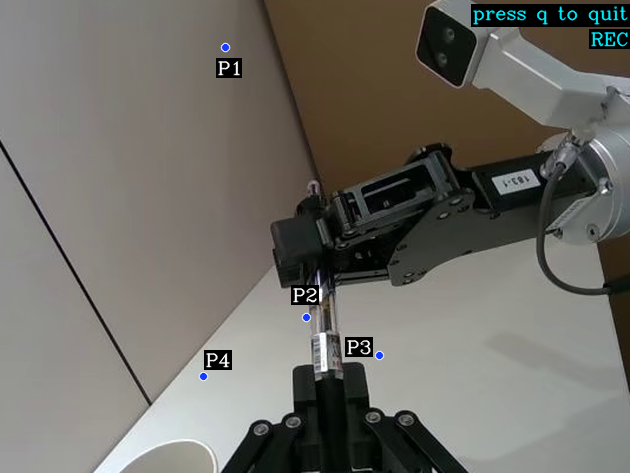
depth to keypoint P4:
23.3 inches
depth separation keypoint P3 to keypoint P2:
4.5 inches
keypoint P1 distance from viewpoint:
30.2 inches
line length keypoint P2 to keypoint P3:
5.7 inches
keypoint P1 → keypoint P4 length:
20.7 inches
